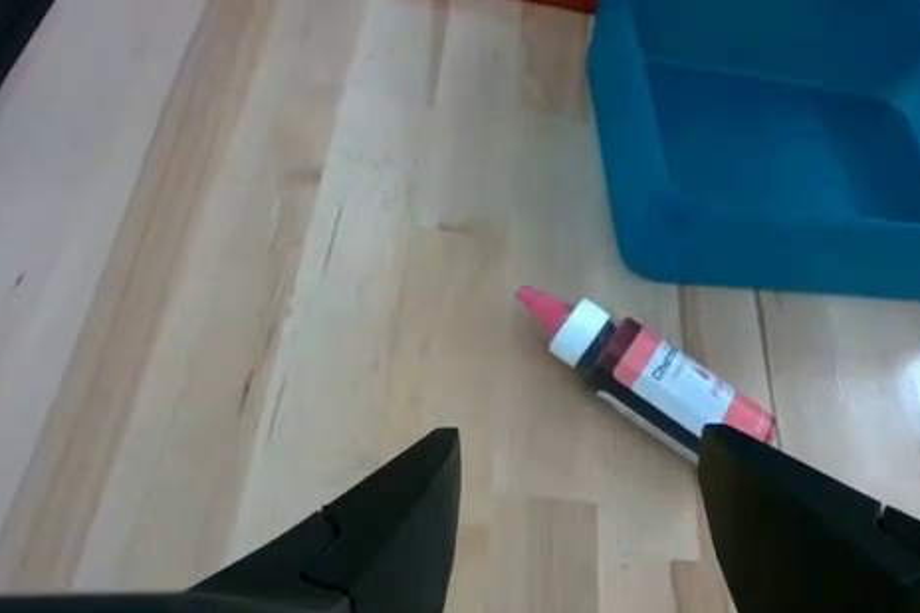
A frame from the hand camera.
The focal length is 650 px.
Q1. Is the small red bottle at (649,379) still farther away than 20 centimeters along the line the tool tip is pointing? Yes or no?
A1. no

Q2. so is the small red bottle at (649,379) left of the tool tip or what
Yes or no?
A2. no

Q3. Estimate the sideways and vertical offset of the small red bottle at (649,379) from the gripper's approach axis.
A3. 3.4 centimeters right; 4.3 centimeters down

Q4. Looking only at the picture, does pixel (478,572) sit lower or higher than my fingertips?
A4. lower

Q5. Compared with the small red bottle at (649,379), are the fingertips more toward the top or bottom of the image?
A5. bottom

